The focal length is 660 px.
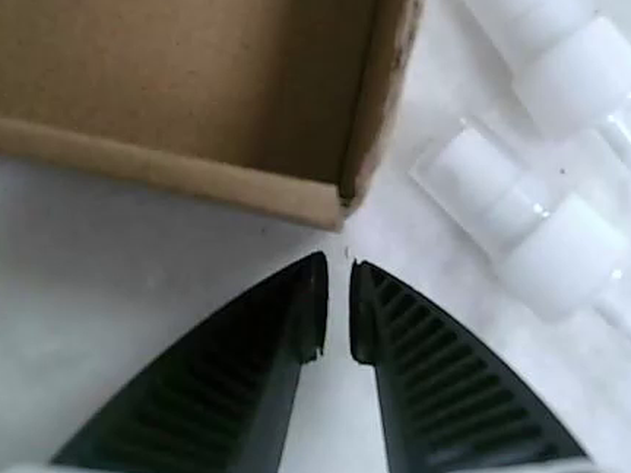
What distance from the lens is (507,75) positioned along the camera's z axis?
15.9 centimetres

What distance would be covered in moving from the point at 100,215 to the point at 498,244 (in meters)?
0.093

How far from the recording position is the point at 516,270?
146 mm

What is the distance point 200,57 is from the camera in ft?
0.529

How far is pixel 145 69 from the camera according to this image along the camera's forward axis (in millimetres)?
161

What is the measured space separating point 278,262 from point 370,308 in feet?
0.139

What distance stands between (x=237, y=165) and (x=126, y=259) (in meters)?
0.034

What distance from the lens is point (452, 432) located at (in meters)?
0.091

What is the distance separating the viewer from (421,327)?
4.58 inches

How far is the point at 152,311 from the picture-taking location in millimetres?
161

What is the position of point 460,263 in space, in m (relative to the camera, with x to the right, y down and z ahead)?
(0.036, 0.007, 0.160)

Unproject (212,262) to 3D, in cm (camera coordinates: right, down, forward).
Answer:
(-2.5, 0.6, 16.2)

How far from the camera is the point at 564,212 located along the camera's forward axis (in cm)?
14.4

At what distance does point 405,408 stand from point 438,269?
69 mm

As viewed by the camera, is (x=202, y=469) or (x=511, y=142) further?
(x=511, y=142)

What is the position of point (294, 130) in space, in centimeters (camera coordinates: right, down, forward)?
(-0.5, -2.6, 16.0)

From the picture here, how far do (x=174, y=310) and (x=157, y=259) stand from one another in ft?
0.042

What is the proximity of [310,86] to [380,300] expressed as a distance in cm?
6.1

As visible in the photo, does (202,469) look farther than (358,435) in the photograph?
No

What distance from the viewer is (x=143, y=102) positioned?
16.1 centimetres
